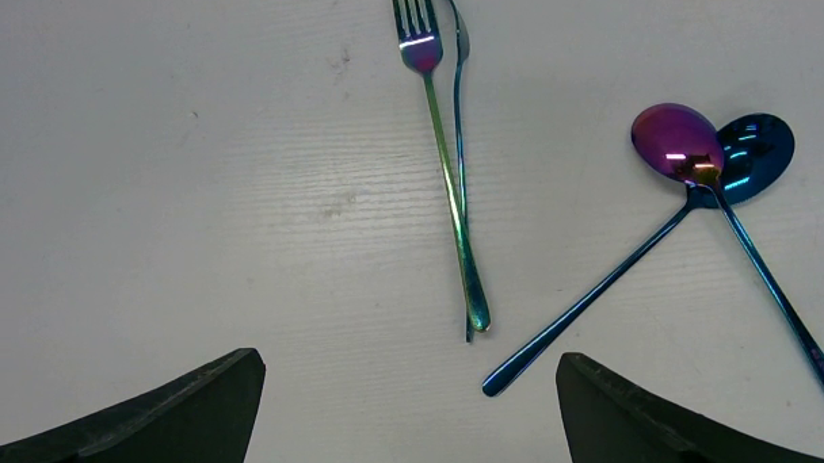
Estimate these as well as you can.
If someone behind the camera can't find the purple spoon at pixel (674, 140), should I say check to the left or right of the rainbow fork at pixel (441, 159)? right
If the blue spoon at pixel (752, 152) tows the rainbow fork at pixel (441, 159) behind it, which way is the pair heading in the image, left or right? right
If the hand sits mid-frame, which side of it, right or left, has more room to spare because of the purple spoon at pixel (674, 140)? left
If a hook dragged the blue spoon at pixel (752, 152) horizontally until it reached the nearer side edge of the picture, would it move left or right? right
